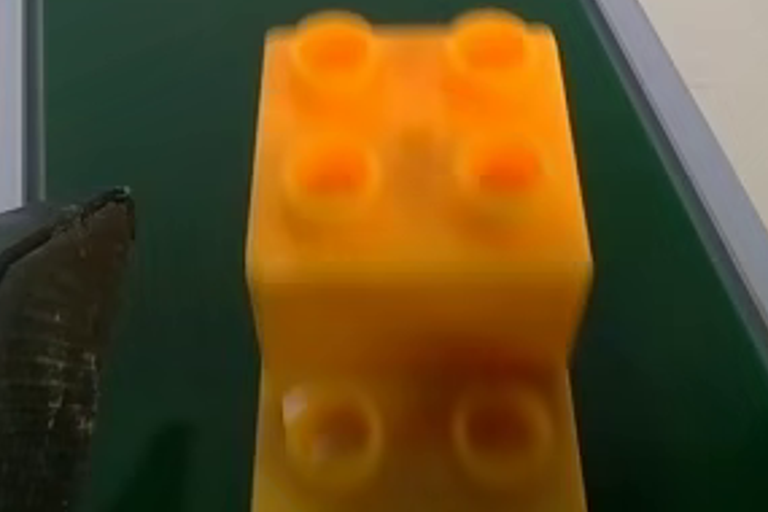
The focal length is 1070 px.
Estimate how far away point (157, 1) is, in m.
0.150
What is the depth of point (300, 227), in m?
0.088
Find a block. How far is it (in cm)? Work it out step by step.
Location: (421, 246)
Opposite edges: (252, 293), (589, 287)
Apparent size = sqrt((589 - 252)^2 + (293 - 287)^2) = 337 px
True size ≈ 2.8 cm
Depth = focal length * true size / apparent size = 1070 * 2.8 / 337 = 8.9 cm
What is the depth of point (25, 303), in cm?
7.8
